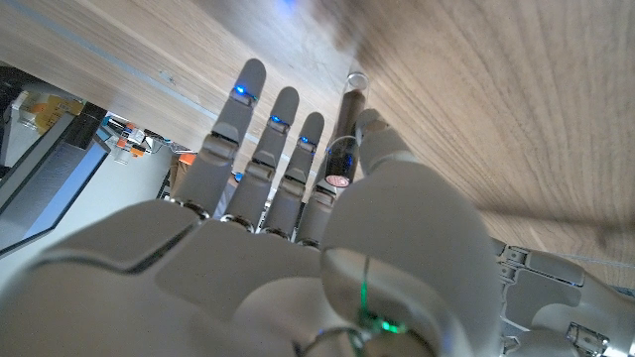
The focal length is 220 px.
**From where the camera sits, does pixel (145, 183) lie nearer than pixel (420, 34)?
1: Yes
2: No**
2

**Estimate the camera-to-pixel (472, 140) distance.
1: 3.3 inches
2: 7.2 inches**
2

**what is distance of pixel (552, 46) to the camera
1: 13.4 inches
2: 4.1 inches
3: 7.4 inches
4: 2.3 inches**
2

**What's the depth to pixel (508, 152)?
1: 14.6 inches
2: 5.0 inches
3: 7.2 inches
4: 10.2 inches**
3

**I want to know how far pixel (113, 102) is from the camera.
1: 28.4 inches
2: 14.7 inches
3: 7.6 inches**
2

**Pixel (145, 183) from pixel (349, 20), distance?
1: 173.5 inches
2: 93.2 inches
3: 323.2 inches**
2

